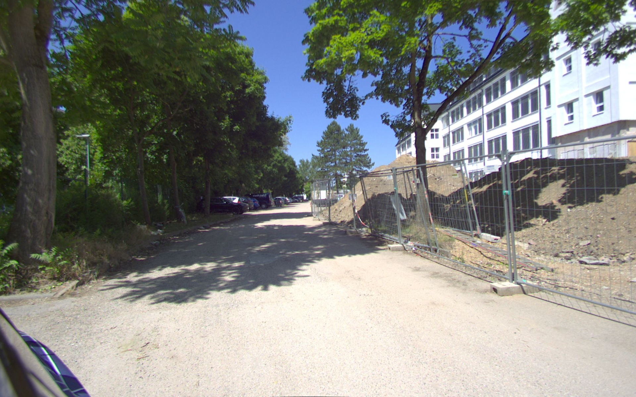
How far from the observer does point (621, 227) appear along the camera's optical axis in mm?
7521

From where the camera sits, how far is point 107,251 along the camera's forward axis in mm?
7123

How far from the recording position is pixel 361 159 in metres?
68.9

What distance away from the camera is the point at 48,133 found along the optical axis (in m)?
5.65

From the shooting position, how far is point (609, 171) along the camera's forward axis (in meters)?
9.01

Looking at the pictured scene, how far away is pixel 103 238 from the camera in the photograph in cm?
822

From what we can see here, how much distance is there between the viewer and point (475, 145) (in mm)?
53989

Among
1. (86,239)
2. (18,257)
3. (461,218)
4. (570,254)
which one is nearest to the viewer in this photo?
(18,257)

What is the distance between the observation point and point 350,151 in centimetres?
6922

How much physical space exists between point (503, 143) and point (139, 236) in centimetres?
4870

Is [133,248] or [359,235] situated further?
[359,235]

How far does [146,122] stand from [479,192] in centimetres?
1321

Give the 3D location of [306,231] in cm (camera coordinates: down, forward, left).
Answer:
(129, 1301, 24)

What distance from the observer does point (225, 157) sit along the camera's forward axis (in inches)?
768

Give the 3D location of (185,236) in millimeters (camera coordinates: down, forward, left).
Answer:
(1421, 12379, 4802)

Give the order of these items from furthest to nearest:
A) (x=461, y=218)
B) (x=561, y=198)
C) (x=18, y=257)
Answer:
1. (x=461, y=218)
2. (x=561, y=198)
3. (x=18, y=257)

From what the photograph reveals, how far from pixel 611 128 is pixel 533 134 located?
50.0ft

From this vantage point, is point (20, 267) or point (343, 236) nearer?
point (20, 267)

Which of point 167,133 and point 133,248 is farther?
point 167,133

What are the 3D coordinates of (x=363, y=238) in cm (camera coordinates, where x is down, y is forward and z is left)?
(126, 1048, -160)

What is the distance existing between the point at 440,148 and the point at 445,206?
5996 centimetres

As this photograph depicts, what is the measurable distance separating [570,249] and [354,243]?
16.6 ft

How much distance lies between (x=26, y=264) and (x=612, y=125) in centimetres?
3376
